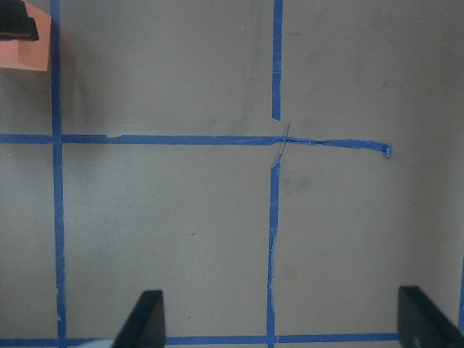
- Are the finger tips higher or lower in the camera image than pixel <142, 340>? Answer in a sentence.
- In the camera image, the finger tips appear higher than pixel <142, 340>.
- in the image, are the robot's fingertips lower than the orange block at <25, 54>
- Yes.
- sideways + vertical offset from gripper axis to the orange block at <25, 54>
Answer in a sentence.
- I'd say 23.3 centimetres to the left and 13.7 centimetres up.
